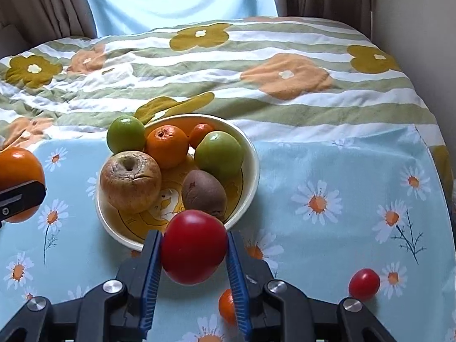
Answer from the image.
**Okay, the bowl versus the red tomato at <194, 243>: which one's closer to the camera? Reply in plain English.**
The red tomato, it seems.

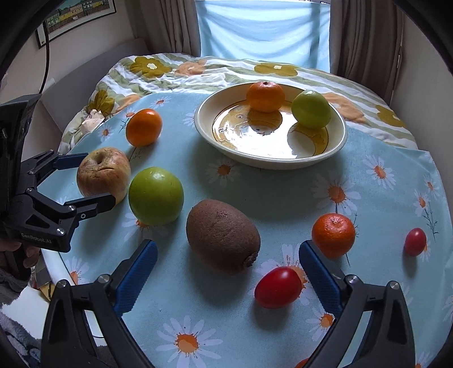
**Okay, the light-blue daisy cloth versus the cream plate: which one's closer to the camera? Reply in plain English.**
The light-blue daisy cloth, it seems.

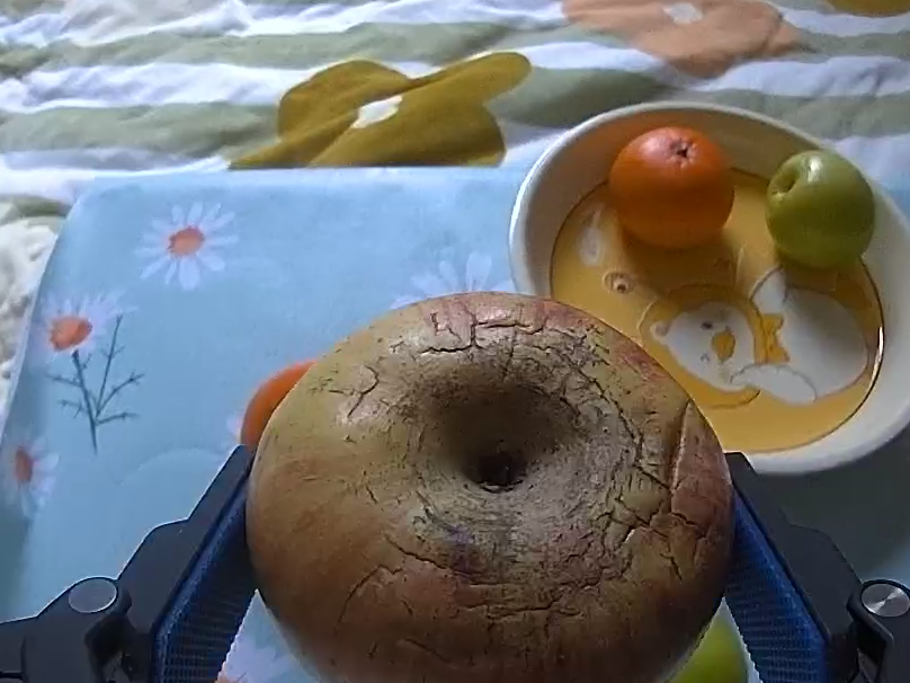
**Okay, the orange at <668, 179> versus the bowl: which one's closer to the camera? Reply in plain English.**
The orange, it seems.

